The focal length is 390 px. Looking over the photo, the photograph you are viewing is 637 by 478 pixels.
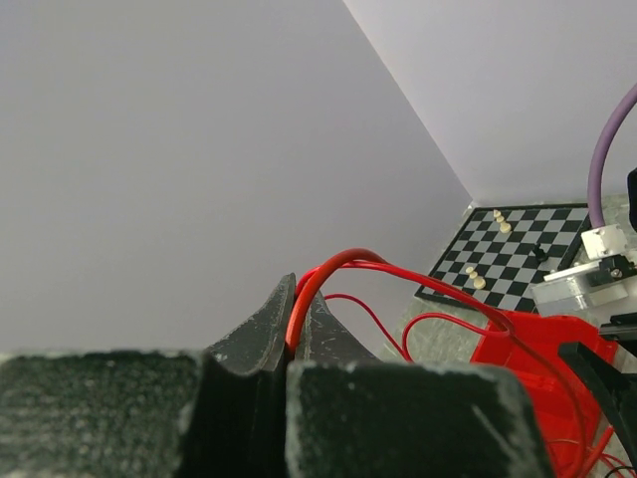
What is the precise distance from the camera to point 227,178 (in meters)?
0.760

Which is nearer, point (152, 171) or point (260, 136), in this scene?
point (152, 171)

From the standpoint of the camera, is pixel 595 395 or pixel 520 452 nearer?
pixel 520 452

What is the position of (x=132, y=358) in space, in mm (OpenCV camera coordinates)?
(-17, 11, 35)

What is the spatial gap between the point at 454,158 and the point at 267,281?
2.073 ft

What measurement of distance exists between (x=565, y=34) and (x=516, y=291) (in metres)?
0.484

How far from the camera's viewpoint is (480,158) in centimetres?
102.0

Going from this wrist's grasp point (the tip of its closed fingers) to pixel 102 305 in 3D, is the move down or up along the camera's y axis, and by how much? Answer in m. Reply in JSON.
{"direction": "down", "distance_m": 0.089}

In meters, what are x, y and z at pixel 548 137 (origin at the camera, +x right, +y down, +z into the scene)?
(0.515, -0.230, 0.858)

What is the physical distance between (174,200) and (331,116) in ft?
1.327

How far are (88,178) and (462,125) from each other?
2.744 feet

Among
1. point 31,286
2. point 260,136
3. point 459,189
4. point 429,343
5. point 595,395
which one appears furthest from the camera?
point 459,189

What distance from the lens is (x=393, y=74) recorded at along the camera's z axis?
985 mm

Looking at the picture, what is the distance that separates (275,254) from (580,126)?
2.252 feet

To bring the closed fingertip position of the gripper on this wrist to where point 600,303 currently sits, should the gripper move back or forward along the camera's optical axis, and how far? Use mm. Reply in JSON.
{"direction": "forward", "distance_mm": 90}

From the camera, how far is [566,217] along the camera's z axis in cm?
83.1

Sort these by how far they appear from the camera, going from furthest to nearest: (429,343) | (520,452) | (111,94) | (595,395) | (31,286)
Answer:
(429,343), (111,94), (31,286), (595,395), (520,452)

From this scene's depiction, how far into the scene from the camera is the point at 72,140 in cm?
61.4

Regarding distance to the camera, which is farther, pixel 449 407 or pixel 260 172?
pixel 260 172

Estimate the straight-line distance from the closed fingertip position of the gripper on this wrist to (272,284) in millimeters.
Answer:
672

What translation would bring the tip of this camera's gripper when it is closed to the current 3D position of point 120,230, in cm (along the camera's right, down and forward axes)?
(-32.9, -3.6, 51.1)

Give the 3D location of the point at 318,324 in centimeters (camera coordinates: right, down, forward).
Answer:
(0.0, 2.1, 9.8)

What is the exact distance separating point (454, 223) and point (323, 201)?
1.429 feet

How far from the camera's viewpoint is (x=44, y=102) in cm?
59.2

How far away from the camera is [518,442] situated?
0.098 ft

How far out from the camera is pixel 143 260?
68.1 cm

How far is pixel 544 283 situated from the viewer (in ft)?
0.885
